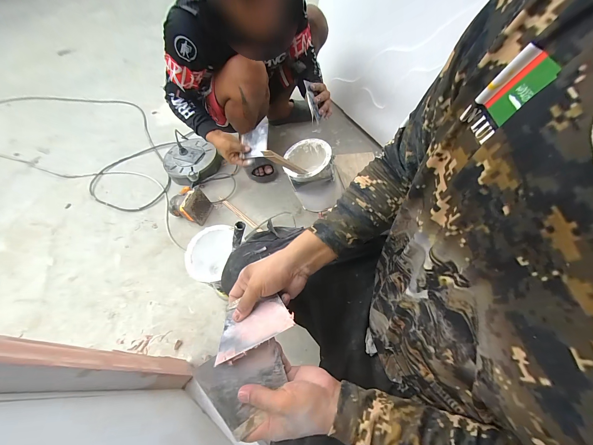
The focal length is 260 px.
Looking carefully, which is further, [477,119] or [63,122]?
[63,122]

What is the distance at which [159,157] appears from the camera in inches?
46.08

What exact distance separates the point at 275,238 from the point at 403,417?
34.8 centimetres

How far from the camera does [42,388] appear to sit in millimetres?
321

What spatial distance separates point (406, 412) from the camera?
31.7 cm

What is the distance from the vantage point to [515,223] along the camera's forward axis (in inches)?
7.57

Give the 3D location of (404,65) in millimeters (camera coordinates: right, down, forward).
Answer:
(380, -550, 895)

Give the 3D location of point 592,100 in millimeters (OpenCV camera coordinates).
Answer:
(174, -72, 150)

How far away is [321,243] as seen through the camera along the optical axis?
0.39m

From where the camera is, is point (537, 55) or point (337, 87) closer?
point (537, 55)

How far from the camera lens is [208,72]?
765 mm

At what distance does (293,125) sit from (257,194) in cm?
43.2

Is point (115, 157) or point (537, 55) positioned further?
point (115, 157)

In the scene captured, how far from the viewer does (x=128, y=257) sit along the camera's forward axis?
91.2 cm

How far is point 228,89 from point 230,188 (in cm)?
43.2

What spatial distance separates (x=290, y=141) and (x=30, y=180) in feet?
3.90

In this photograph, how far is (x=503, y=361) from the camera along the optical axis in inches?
8.37

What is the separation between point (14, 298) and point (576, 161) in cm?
134.6

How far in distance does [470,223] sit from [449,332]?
12.7 cm

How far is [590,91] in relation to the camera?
0.15 meters

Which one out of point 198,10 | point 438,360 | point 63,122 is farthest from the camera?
point 63,122

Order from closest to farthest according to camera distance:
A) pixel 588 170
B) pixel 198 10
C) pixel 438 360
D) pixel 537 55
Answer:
pixel 588 170, pixel 537 55, pixel 438 360, pixel 198 10

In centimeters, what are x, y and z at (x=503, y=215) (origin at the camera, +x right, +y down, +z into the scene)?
(16.3, -0.5, 20.1)
